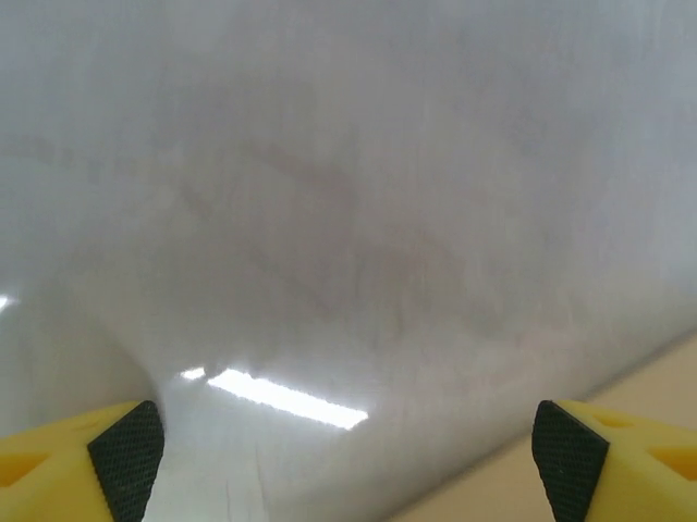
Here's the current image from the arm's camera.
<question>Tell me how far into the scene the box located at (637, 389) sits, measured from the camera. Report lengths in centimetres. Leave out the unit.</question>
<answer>12.4</answer>
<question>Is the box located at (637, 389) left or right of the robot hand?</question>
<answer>right</answer>
